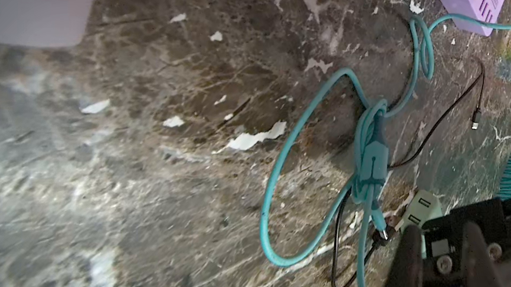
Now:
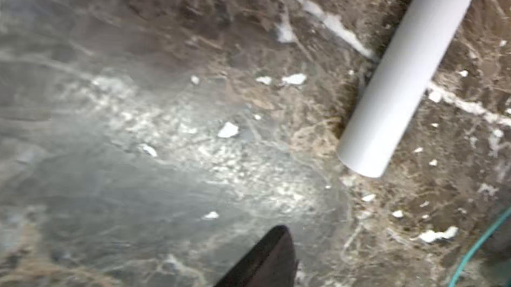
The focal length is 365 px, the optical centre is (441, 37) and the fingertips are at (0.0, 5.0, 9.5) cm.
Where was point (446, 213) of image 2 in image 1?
[262, 106]
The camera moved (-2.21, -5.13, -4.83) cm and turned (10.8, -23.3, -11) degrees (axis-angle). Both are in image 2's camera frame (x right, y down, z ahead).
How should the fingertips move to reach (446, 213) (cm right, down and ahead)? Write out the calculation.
Match in image 1: (262, 106)
Lens distortion: small, but non-square pixels can throw off triangulation
Depth by eye: about 23.6 cm
Right of the camera: about 0.3 cm
Down from the camera: about 10.7 cm
Offset = (right, down, depth) - fingertips = (0.3, 10.7, 23.6) - (0.0, 5.0, 9.5) = (0.3, 5.7, 14.1) cm
Would the fingertips close on that exact spot? no
